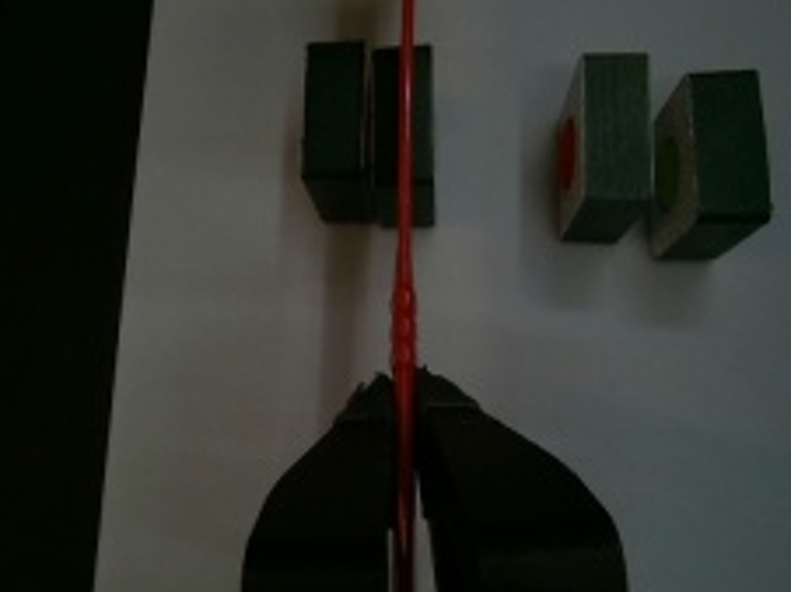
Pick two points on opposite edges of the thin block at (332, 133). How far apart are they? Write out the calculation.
Actual size: about 1.6 cm
Edge pixels: (307, 134), (363, 132)
Size in pixels = sqrt((363 - 307)^2 + (134 - 132)^2) = 56 px
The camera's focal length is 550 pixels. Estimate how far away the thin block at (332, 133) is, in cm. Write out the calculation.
Depth = focal length * actual size / size in pixels = 550 * 1.6 / 56 = 15.7 cm
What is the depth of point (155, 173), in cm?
19.2
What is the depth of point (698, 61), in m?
0.18
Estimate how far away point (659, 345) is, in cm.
16.7
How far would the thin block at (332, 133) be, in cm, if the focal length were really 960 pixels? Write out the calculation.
Depth = focal length * actual size / size in pixels = 960 * 1.6 / 56 = 27.4 cm
